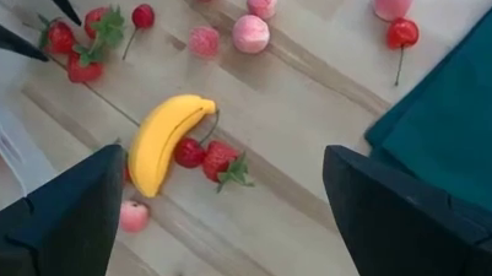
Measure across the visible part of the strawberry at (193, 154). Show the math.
Physical size ≈ 2.7 cm
Edge pixels: (176, 146), (204, 160)
Apparent size = √((204 - 176)² + (160 - 146)²) = 31 px
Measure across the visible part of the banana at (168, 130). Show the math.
Physical size ≈ 8.7 cm
Edge pixels: (133, 181), (194, 95)
Apparent size = √((194 - 133)² + (181 - 95)²) = 105 px
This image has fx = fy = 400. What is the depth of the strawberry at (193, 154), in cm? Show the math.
Depth = focal length × physical size / apparent size = 400 × 2.7 / 31 = 34.8 cm
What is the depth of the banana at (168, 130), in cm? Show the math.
Depth = focal length × physical size / apparent size = 400 × 8.7 / 105 = 33.1 cm
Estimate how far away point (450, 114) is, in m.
0.32
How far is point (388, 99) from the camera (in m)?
0.34
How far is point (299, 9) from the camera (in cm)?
36.6
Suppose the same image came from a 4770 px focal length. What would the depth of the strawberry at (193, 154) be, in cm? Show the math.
Depth = focal length × physical size / apparent size = 4770 × 2.7 / 31 = 415.5 cm
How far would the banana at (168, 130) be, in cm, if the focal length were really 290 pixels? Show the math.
Depth = focal length × physical size / apparent size = 290 × 8.7 / 105 = 24.0 cm
